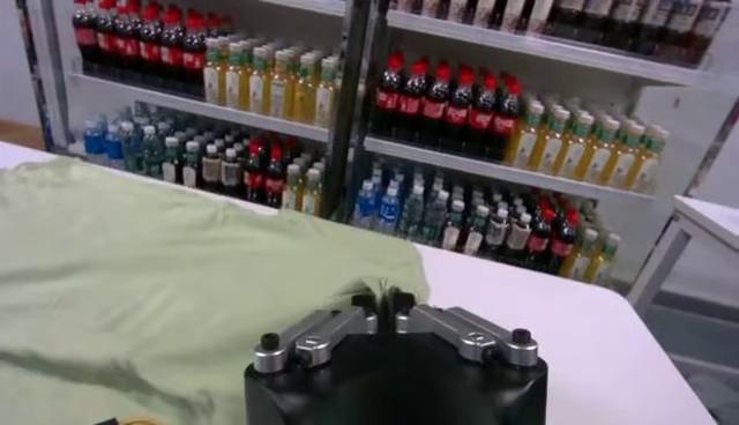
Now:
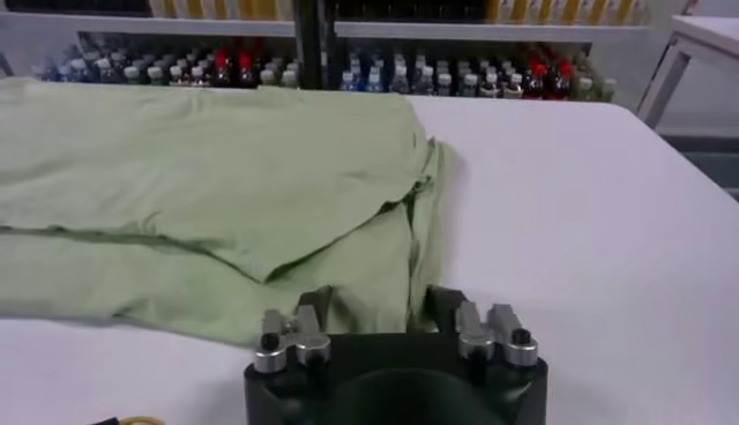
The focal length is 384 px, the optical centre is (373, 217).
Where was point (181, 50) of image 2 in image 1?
[222, 130]
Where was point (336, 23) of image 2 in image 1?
[366, 138]
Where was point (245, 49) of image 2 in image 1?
[279, 140]
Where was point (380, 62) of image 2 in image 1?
[400, 177]
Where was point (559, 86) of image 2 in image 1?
[566, 232]
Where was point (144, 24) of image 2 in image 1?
[195, 106]
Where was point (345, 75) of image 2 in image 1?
[366, 184]
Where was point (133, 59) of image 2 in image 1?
[176, 130]
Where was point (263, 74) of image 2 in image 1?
[290, 168]
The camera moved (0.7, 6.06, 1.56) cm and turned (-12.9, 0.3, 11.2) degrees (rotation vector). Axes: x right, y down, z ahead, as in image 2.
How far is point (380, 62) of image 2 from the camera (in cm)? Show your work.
In image 1: (400, 177)
Lens distortion: small
Without the rotation = (400, 177) rotated by (12.9, -0.3, -11.2) degrees = (382, 82)
Parallax in y = 82 - 62 = 20 px
Pixels from centre = 82 - 217 = -135 px
Depth = (focal length * move down - pixels from centre * move ahead) / parallax = (384 * 6.06 - (-135) * 1.56) / 20 = (2327.04 - (-210.6)) / 20 = 2537.64 / 20 = 126.9 cm
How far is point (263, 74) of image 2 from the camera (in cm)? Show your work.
In image 1: (290, 168)
Lens distortion: small
Without the rotation = (290, 168) rotated by (12.9, -0.3, -11.2) degrees = (266, 95)
Parallax in y = 95 - 74 = 21 px
Pixels from centre = 95 - 217 = -122 px
Depth = (focal length * move down - pixels from centre * move ahead) / parallax = (384 * 6.06 - (-122) * 1.56) / 21 = (2327.04 - (-190.32)) / 21 = 2517.36 / 21 = 119.9 cm
